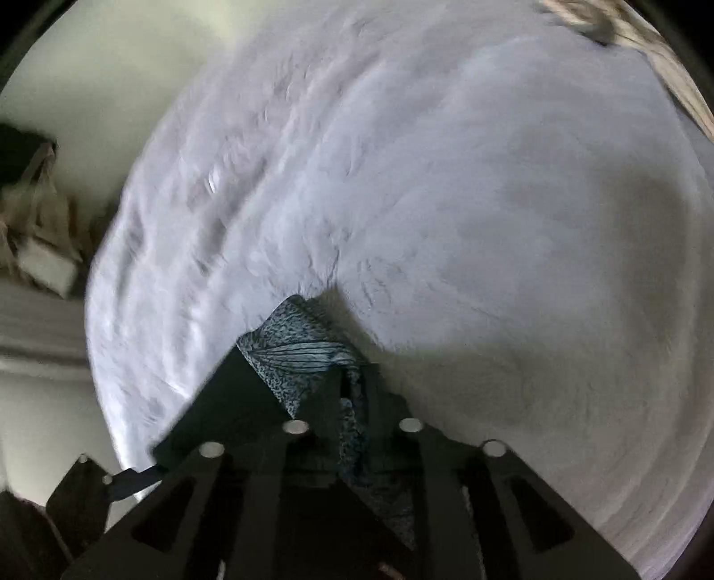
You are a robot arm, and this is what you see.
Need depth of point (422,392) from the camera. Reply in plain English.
In camera coordinates, point (422,392) has a depth of 0.129 meters.
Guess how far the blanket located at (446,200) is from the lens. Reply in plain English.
The blanket located at (446,200) has a depth from the camera of 0.127 meters.
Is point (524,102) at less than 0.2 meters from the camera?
yes
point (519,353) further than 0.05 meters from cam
yes
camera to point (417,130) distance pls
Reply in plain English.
The distance between the camera and point (417,130) comes out to 0.127 meters.
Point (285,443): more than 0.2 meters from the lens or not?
no
